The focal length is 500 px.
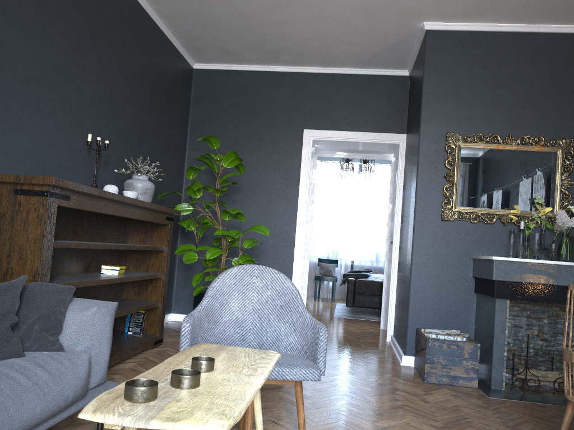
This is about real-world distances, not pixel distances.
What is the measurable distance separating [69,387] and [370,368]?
2.69 m

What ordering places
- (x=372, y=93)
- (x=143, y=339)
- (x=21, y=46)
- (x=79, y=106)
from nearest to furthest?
(x=21, y=46) < (x=79, y=106) < (x=143, y=339) < (x=372, y=93)

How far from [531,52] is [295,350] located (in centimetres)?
352

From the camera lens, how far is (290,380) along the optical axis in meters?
2.26

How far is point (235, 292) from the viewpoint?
2.44 meters

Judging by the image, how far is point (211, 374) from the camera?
1.33m

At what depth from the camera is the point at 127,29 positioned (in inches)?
163

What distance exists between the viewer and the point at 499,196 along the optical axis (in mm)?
4230

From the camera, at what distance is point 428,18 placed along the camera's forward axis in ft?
14.2

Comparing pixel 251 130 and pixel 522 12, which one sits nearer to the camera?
pixel 522 12

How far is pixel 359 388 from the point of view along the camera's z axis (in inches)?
133

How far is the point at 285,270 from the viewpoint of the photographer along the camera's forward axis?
557cm

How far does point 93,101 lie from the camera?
146 inches

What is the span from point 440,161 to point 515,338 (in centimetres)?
161

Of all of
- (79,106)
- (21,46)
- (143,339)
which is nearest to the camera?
(21,46)

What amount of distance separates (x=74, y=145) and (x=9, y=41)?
2.84ft

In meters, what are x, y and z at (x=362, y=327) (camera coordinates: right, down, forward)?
(0.95, 1.32, 6.27)

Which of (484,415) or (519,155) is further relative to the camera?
(519,155)

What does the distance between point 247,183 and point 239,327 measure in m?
3.41

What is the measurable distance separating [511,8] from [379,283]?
4.18 m

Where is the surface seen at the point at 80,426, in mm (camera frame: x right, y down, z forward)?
(-962, 951, 2316)

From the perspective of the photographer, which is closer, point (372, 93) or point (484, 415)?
point (484, 415)

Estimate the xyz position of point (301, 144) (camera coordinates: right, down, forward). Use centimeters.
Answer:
(17, -89, 564)
